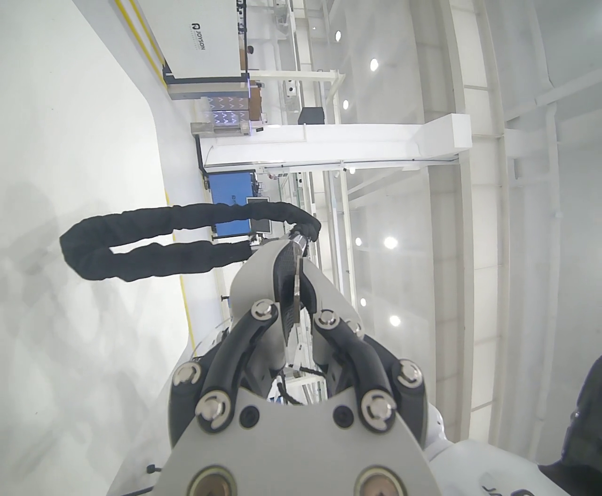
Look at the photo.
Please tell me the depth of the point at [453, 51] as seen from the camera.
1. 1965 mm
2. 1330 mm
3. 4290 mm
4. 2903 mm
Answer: 3
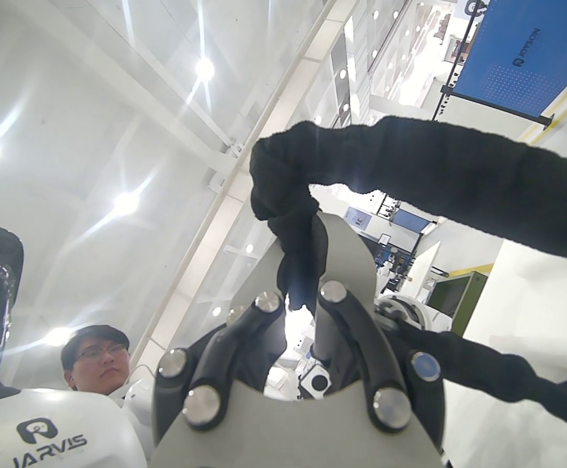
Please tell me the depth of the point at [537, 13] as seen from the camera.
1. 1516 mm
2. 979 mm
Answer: 1
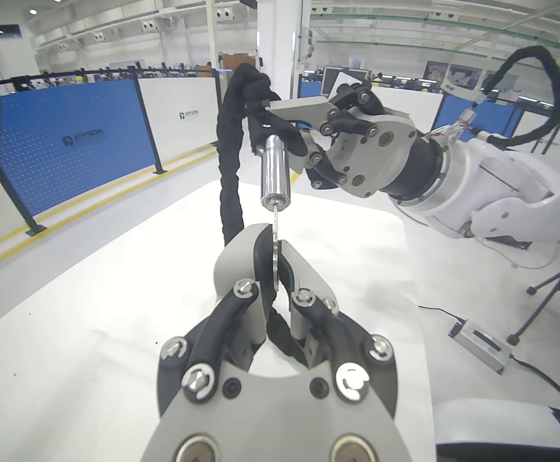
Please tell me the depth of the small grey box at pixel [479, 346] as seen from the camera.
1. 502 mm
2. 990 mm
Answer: 2
